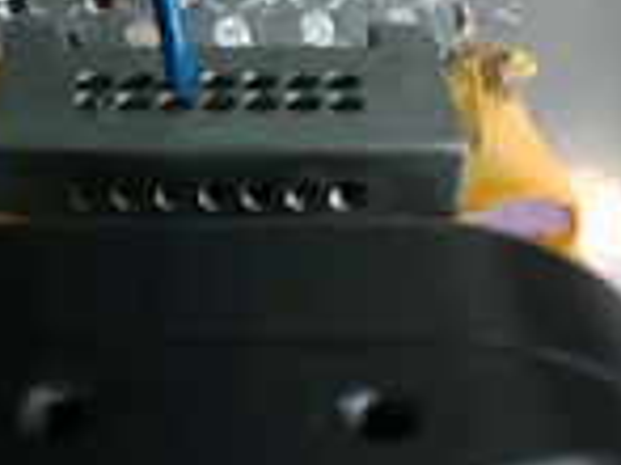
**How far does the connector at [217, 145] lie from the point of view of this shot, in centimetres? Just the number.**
10

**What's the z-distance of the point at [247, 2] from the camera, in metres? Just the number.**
0.29

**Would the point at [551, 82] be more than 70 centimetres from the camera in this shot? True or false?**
False

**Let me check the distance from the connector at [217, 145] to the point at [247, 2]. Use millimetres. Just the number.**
189

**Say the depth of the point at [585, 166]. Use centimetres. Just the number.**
30

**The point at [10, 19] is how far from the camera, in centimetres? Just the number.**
28

